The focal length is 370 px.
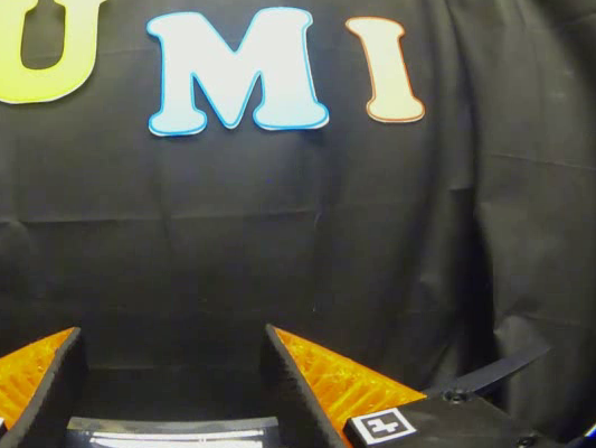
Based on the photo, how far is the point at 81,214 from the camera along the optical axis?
2.027 ft

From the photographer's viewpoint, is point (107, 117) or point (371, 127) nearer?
point (107, 117)

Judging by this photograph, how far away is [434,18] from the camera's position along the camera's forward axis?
81.1 centimetres

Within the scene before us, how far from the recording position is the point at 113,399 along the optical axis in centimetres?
69.3

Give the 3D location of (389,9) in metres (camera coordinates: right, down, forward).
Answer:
(0.287, -0.597, 0.771)

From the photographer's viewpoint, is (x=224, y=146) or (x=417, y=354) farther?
(x=417, y=354)

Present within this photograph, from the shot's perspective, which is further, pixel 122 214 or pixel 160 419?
pixel 160 419

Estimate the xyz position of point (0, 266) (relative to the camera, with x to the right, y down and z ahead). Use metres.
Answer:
(-0.589, 0.117, 0.561)

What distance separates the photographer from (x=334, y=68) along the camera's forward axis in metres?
0.737

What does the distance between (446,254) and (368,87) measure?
500mm

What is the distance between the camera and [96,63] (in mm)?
584

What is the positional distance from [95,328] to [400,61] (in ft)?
3.226

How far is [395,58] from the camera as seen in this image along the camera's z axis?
2.561 ft

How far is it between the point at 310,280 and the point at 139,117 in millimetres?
525

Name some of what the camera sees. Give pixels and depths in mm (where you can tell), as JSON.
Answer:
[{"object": "black cloth wall", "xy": [171, 222], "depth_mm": 678}, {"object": "washing machine", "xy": [177, 446]}]

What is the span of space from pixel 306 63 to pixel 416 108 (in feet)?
0.965

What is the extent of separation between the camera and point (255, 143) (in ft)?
2.306

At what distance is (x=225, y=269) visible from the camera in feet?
2.375
